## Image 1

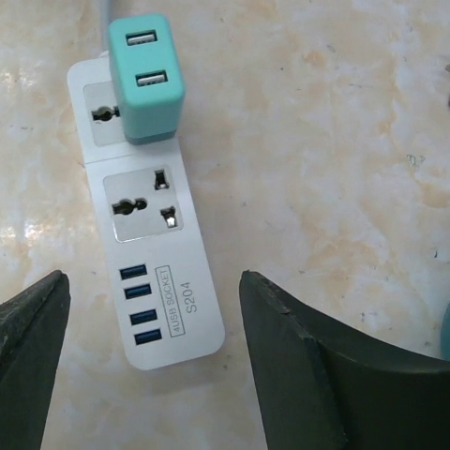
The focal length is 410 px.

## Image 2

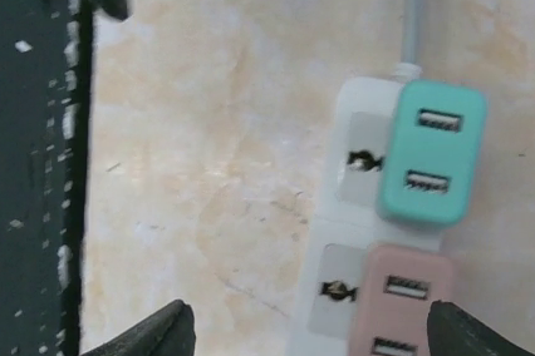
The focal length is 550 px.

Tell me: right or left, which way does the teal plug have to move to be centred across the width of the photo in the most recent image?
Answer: left
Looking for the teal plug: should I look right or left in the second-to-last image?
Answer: left
